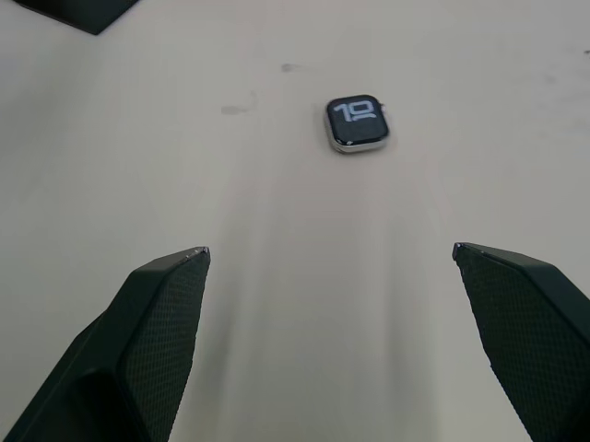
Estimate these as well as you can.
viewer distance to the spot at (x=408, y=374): 14.2 centimeters
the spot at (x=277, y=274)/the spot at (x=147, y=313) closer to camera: the spot at (x=147, y=313)
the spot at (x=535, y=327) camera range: 6.9 centimeters
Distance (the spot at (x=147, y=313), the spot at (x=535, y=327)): 7.3 centimeters
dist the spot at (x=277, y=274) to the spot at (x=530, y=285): 11.3 centimeters
